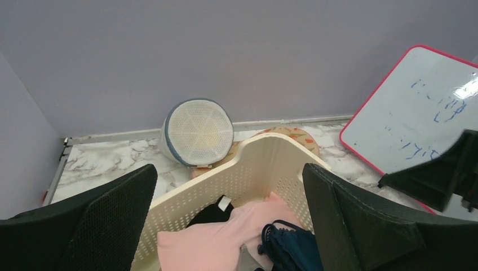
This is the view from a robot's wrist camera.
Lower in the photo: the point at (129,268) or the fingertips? the point at (129,268)
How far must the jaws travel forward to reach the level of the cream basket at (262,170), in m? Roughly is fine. 0.17 m
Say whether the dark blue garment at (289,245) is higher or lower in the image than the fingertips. lower
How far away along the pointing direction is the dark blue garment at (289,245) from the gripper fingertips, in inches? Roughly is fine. 1 in
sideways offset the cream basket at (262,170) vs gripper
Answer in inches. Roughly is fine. right: 2 in
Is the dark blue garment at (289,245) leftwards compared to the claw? no
